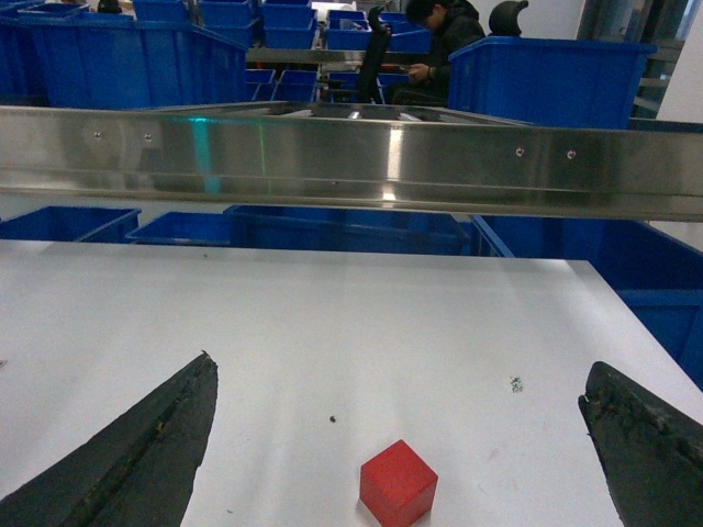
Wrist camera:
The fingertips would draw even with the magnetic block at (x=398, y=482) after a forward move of 8.7 cm.
